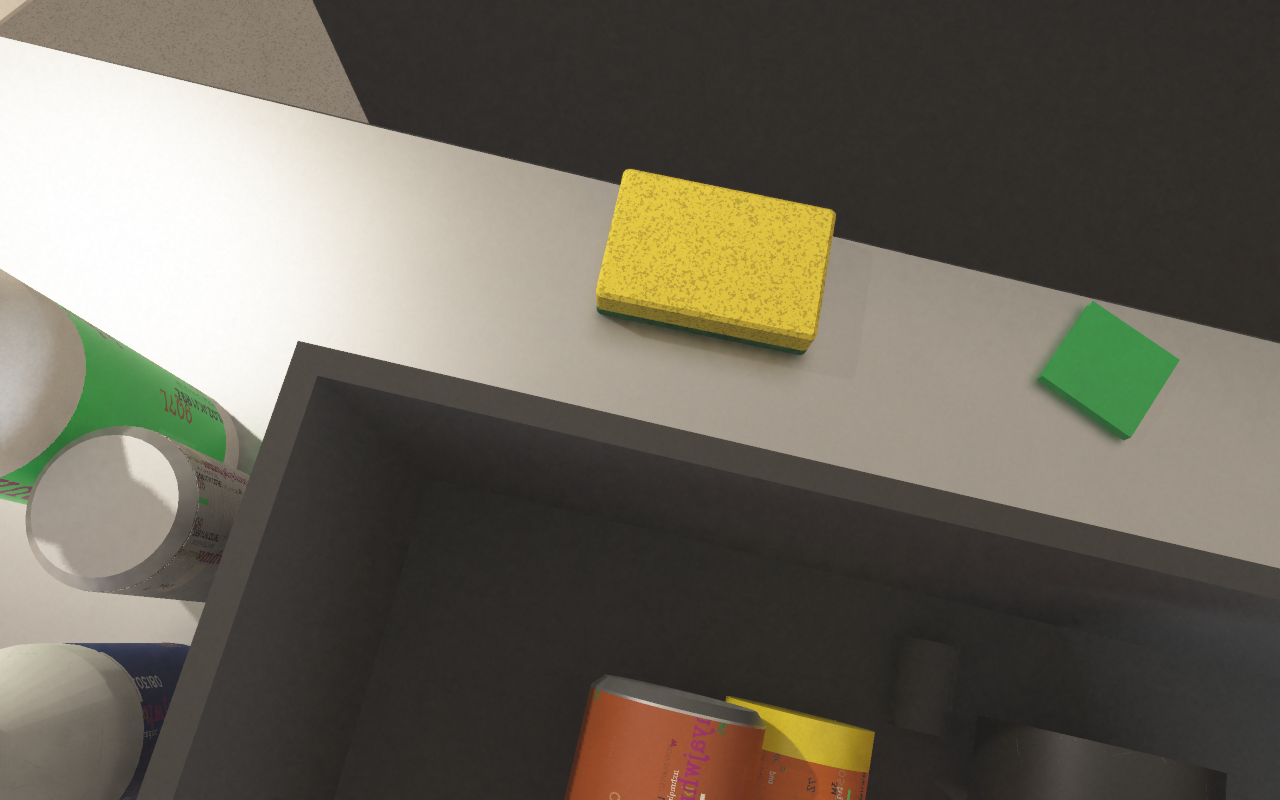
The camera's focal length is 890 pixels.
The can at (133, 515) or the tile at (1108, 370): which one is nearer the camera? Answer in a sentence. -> Between the can at (133, 515) and the tile at (1108, 370), the one closer to the camera is the can.
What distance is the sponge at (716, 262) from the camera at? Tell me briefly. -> The camera depth at the sponge at (716, 262) is 42.6 cm.
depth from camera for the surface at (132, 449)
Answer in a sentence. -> From where the picture was taken, the surface at (132, 449) is about 28.5 cm away.
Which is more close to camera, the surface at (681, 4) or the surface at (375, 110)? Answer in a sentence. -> Looking at the surface at (681, 4) and the surface at (375, 110), the camera sits closer to the surface at (681, 4).
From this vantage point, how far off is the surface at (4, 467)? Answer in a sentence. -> The surface at (4, 467) lies at roughly 28.2 cm from the camera.
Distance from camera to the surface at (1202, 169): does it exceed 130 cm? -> No
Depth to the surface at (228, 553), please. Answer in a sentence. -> The distance between the lens and the surface at (228, 553) is 24.2 cm.
